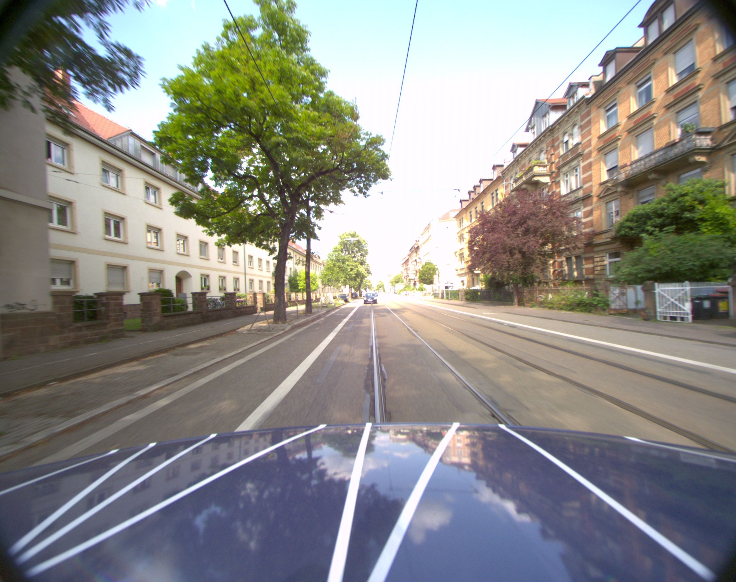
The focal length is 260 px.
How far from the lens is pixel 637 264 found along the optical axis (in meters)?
12.9

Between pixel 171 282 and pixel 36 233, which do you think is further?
pixel 171 282

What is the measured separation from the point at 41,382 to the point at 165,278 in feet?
53.3

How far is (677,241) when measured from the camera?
1195 cm

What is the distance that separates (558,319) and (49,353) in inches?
729

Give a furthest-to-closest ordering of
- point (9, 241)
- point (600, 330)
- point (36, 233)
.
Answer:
point (600, 330)
point (36, 233)
point (9, 241)

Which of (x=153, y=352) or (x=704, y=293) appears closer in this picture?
(x=153, y=352)

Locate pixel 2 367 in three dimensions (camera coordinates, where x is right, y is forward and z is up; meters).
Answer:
(-8.63, 6.07, -1.74)

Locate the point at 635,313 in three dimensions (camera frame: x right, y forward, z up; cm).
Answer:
(1258, 1223, -95)

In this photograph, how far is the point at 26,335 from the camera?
21.8 feet

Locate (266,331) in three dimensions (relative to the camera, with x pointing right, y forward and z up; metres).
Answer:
(-4.67, 11.72, -1.70)

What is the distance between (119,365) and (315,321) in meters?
10.6

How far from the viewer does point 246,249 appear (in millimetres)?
31215

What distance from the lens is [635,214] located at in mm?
14656

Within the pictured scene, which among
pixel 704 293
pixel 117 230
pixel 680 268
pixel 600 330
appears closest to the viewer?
pixel 600 330

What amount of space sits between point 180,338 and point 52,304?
3.45 meters

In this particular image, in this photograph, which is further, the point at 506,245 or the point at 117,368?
the point at 506,245

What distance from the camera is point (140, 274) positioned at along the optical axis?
659 inches

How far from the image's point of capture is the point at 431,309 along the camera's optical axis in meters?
21.7

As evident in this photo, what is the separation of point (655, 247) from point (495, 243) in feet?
26.2

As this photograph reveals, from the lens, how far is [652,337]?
7874 mm

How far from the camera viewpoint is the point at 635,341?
7.39 metres

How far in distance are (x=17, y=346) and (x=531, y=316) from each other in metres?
19.2
